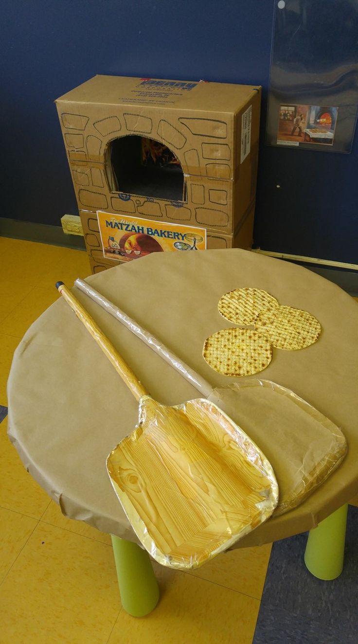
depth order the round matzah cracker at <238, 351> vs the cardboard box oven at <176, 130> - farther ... The cardboard box oven.
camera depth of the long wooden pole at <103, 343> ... 1.45 meters.
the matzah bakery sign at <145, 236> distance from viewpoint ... 2.33 meters.
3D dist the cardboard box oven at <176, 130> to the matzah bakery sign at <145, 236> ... 0.43 meters.
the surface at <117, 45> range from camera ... 2.29 meters.
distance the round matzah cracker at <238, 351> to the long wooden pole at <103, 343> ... 0.28 meters.
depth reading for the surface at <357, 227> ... 2.40 meters.
